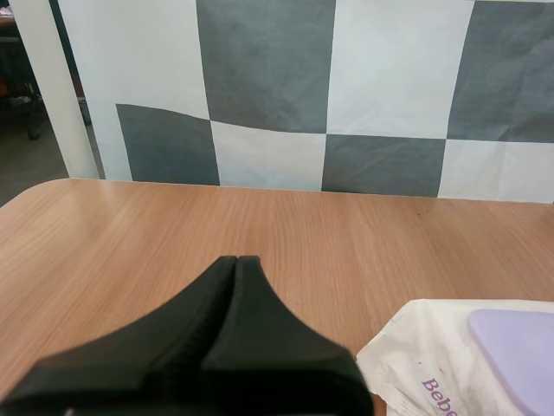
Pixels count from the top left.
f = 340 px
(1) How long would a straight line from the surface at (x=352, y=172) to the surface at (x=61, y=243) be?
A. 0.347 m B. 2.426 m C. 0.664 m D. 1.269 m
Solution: A
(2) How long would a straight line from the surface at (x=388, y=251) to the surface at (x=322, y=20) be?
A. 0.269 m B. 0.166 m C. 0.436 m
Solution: A
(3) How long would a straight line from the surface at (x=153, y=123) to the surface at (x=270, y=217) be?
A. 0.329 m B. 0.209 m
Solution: B
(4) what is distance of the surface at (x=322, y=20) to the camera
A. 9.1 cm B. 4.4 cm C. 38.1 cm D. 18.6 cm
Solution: C
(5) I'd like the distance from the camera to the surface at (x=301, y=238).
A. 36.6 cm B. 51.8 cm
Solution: A
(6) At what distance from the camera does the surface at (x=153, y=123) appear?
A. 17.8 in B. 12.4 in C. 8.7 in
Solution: A
